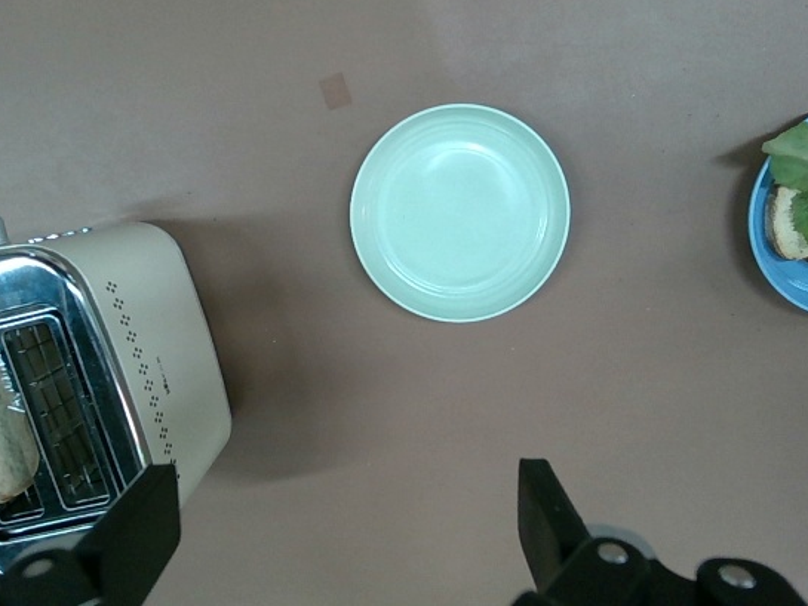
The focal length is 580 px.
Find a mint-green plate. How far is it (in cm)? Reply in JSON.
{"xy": [461, 212], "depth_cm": 53.8}
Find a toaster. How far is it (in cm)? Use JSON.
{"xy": [85, 316], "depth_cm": 39.1}
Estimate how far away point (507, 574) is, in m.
0.607
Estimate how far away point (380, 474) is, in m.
0.595
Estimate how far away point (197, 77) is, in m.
0.537
